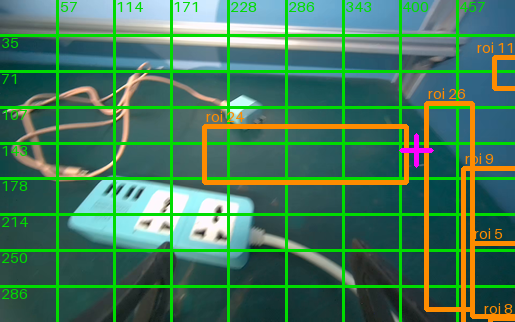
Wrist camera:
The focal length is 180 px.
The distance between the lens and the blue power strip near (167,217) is 6.4 in.
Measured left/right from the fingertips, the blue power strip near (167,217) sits 3.3 in left.
